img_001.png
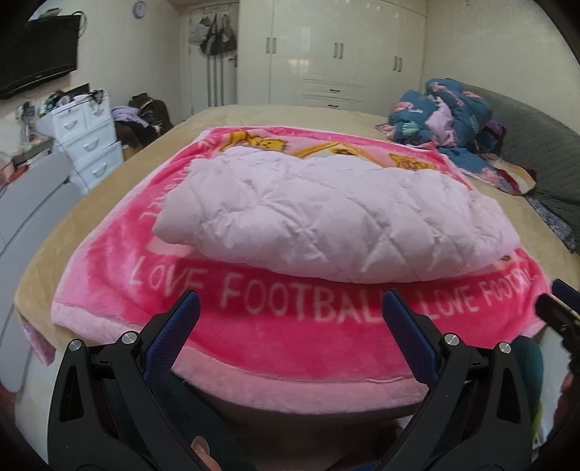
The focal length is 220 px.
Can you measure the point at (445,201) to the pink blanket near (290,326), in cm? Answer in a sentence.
The estimated distance from the pink blanket near (290,326) to the point at (445,201) is 31.5 cm.

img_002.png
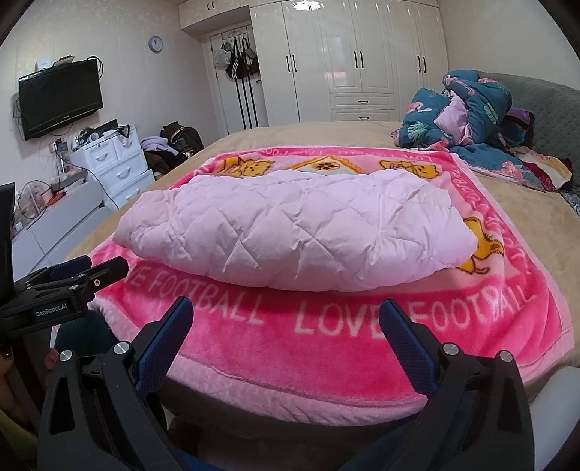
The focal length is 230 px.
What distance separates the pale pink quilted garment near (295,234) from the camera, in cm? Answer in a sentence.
The pale pink quilted garment near (295,234) sits 28.6 cm from the camera.

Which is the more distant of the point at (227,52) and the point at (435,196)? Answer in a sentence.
Checking the point at (227,52) against the point at (435,196), the farther from the camera turns out to be the point at (227,52).

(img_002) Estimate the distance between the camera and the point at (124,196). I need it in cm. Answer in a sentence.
The camera is separated from the point at (124,196) by 135.5 cm.

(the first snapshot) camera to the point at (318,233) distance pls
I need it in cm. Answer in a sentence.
The point at (318,233) is at a depth of 23.2 cm.

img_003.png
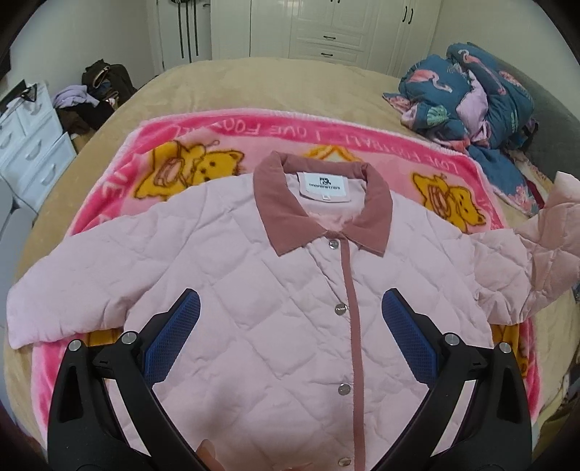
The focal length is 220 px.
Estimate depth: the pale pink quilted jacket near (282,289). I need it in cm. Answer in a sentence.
The distance between the lens and the pale pink quilted jacket near (282,289) is 26.8 cm.

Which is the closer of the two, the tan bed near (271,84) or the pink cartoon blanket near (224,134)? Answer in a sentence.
Of the two, the tan bed near (271,84) and the pink cartoon blanket near (224,134), the one nearest the camera is the pink cartoon blanket.

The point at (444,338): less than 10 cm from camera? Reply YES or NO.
YES

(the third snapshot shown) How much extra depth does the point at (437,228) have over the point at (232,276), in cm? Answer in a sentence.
Relative to the camera, the point at (437,228) is deeper than the point at (232,276) by 7.0 cm.

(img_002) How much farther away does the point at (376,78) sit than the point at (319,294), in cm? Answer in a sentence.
With the point at (319,294) set to zero depth, the point at (376,78) sits at 181.0 cm.

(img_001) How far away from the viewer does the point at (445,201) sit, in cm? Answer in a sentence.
The distance between the camera and the point at (445,201) comes out to 30.9 cm.

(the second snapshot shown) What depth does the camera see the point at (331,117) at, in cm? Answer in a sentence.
The point at (331,117) has a depth from the camera of 252.7 cm.

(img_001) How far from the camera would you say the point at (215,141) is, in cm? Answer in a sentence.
Along the camera's viewing axis, the point at (215,141) is 66.2 cm out.

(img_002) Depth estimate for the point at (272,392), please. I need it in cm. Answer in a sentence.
The point at (272,392) lies at roughly 21.3 cm from the camera.

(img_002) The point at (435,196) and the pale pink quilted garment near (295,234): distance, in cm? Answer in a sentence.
Measured in 3D, the distance from the point at (435,196) to the pale pink quilted garment near (295,234) is 20.5 cm.

